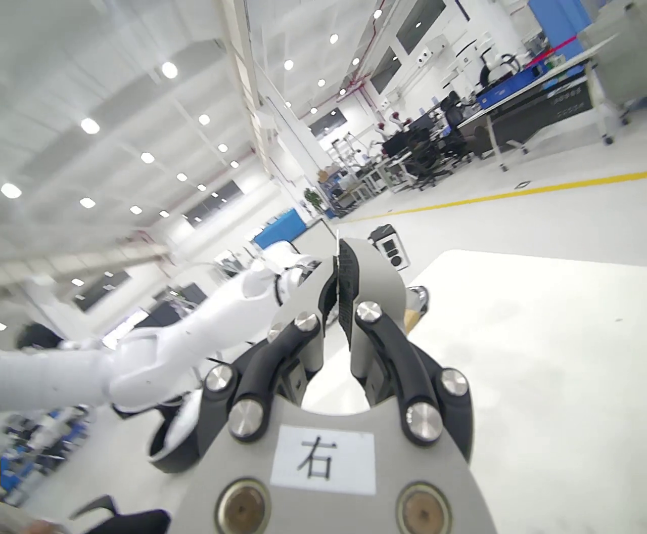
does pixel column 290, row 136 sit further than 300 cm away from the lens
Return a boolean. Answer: True
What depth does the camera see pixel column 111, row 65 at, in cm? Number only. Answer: 255.6
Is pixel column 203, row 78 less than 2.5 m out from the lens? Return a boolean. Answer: False
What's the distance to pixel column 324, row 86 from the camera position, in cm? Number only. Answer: 632.5
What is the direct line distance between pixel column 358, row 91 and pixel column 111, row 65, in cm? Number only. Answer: 617.6
